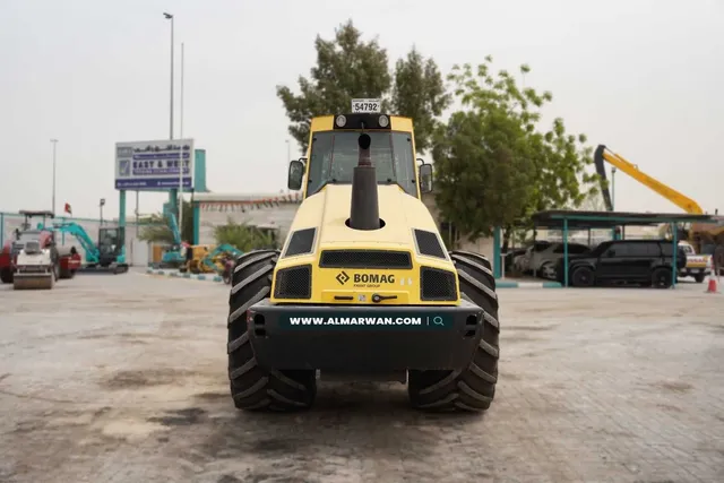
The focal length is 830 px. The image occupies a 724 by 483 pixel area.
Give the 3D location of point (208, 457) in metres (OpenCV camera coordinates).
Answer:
(-1.11, 1.57, 6.05)

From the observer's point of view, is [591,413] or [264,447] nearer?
[264,447]

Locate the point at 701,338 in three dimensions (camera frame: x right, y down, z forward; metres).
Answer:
(5.62, 1.61, 13.80)

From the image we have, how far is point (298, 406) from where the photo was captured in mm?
7527

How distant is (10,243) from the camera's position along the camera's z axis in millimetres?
31672

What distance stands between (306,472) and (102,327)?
10.3 metres

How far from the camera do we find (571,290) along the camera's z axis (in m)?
29.0

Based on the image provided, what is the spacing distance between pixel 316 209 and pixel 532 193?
3166 centimetres

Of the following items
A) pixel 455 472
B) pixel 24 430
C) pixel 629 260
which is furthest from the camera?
pixel 629 260

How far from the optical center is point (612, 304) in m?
21.3

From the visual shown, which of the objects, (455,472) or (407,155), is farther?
(407,155)

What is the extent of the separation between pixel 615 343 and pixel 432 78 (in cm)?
2811

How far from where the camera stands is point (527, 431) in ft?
22.8

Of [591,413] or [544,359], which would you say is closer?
[591,413]

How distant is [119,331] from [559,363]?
7.56m

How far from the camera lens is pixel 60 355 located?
11453 mm

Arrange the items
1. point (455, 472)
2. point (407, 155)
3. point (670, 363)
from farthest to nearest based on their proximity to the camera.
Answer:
point (670, 363) → point (407, 155) → point (455, 472)

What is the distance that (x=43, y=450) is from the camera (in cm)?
626

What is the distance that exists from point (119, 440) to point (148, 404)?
1472 mm

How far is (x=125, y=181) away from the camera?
5053cm

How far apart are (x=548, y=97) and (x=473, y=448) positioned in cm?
3720

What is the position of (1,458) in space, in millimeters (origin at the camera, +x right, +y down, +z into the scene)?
(-2599, 1567, 6023)

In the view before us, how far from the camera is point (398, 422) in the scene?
7.25 metres
